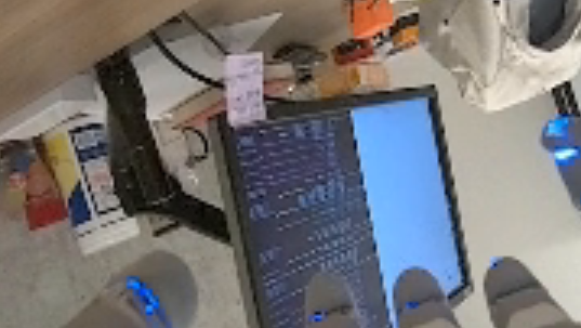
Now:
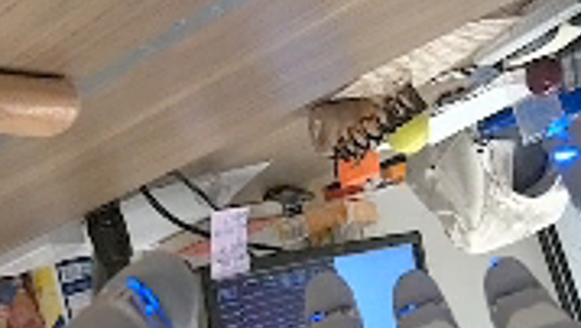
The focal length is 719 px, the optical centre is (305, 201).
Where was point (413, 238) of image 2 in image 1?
[429, 93]
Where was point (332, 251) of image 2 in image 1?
[347, 103]
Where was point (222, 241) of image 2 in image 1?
[237, 89]
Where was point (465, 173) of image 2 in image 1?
[480, 27]
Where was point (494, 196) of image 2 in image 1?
[510, 50]
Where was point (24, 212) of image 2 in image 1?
[33, 58]
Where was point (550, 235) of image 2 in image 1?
[565, 92]
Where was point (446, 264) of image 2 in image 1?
[461, 127]
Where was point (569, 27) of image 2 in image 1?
out of view
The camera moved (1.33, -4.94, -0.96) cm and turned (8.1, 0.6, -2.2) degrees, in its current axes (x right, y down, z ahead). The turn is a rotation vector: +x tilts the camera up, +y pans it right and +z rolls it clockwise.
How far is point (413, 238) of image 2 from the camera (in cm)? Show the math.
In image 1: (429, 93)
Lens distortion: small, but non-square pixels can throw off triangulation
Depth ≈ 127.8 cm
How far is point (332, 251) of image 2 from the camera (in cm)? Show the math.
In image 1: (347, 103)
Lens distortion: small, but non-square pixels can throw off triangulation
Depth ≈ 106.5 cm
